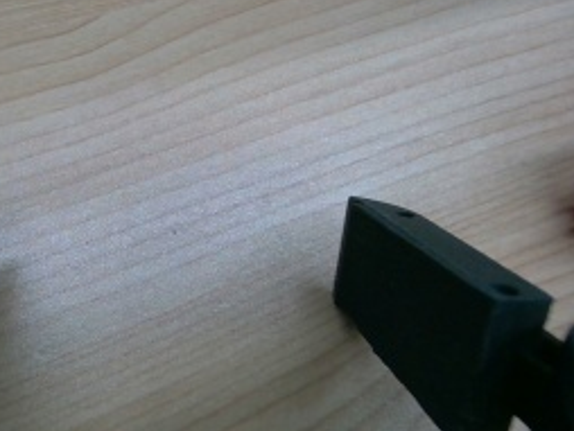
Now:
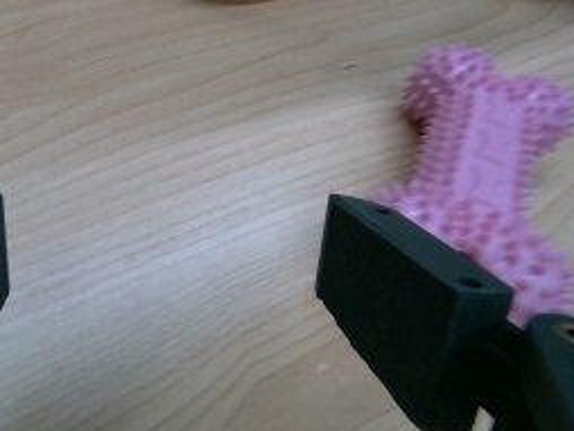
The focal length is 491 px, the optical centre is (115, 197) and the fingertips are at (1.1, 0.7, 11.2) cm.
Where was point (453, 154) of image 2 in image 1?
out of view
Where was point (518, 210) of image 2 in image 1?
out of view
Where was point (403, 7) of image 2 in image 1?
out of view
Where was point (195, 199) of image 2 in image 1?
[347, 125]
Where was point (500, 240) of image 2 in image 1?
out of view
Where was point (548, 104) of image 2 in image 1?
out of view
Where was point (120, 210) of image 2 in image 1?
[248, 137]
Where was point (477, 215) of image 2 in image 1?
out of view
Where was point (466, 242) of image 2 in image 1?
out of view
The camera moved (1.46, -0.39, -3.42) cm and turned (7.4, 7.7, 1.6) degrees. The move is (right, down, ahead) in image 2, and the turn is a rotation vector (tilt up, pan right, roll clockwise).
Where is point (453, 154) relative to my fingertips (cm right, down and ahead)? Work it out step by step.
Same point in image 1: out of view, so can't triangulate
Estimated depth ≈ 15.4 cm
Right of the camera = (x − centre x) × depth ÷ focal length = (453 − 115) × 15.4 ÷ 491 = 10.6 cm
Down from the camera = (y − centre y) × depth ÷ focal length = (154 − 197) × 15.4 ÷ 491 = -1.3 cm
Offset = (right, down, depth) − fingertips = (10.6, -1.3, 15.4) − (1.1, 0.7, 11.2) = (9.5, -2.0, 4.2) cm
Between the fingers? no
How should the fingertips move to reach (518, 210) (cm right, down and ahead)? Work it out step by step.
Same point in image 1: out of view, so can't triangulate
Estimated depth ≈ 14.1 cm
Right of the camera = (x − centre x) × depth ÷ focal length = (518 − 115) × 14.1 ÷ 491 = 11.6 cm
Down from the camera = (y − centre y) × depth ÷ focal length = (210 − 197) × 14.1 ÷ 491 = 0.4 cm
Offset = (right, down, depth) − fingertips = (11.6, 0.4, 14.1) − (1.1, 0.7, 11.2) = (10.5, -0.3, 2.9) cm
Between the fingers? no
